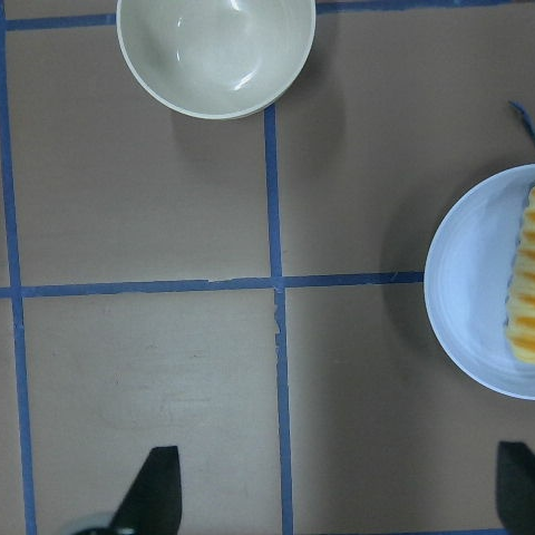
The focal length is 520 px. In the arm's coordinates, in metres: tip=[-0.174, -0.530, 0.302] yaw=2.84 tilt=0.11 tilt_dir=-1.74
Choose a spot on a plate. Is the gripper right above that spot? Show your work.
Plate: pixel (472, 253)
Where the gripper would land: (317, 332)
Offset right in the image ≈ 0.138 m
Offset up in the image ≈ 0.069 m
Image right, in the arm's axes = (cos(yaw), sin(yaw)) = (cos(2.84), sin(2.84)) = (-0.955, 0.297)
Image up, in the arm's axes = (-sin(yaw), cos(yaw)) = (-0.297, -0.955)
Move = offset right × image right + offset up × image up = 0.138 × (-0.955, 0.297) + 0.069 × (-0.297, -0.955) = (-0.152, -0.025) m
Target = tip + move = (-0.174, -0.530) + (-0.152, -0.025) = (-0.326, -0.555) m
Length of the move = √((-0.152)² + (-0.025)²) = 0.154 m
Lined up (within 0.02 m)? 0.154 ≥ 0.02, so no
